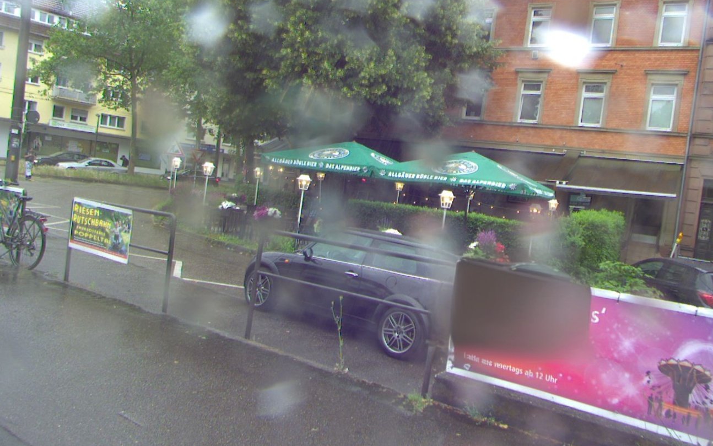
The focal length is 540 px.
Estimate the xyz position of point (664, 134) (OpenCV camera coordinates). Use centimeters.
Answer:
(1277, -351, 2169)

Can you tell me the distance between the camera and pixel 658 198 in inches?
753

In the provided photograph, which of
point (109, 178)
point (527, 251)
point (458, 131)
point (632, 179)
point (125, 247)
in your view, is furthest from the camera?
point (109, 178)

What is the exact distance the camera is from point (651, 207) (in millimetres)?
22788

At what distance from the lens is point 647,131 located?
22011 mm

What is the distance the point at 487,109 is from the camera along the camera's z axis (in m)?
25.9

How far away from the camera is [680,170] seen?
2101cm

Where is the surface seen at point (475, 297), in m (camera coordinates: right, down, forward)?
(1.59, 0.95, 7.15)

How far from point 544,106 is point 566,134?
167 cm

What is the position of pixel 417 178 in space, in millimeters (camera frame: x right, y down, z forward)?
(1581, -1089, 13819)

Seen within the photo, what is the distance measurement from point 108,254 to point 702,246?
22273 millimetres

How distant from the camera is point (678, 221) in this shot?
21.4 meters

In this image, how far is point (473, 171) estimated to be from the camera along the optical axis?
13.7 metres

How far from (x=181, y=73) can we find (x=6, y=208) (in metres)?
19.1

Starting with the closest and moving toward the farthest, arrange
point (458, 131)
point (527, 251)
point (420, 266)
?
point (420, 266)
point (527, 251)
point (458, 131)

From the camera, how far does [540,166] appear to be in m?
23.4

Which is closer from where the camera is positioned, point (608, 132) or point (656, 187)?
point (656, 187)

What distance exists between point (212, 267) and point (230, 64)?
11.2 meters

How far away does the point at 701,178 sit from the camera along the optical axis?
68.7ft

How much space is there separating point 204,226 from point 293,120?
4.96 metres

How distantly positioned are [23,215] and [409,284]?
535cm

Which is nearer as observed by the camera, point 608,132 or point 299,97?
point 299,97

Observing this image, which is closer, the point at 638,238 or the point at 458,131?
the point at 638,238
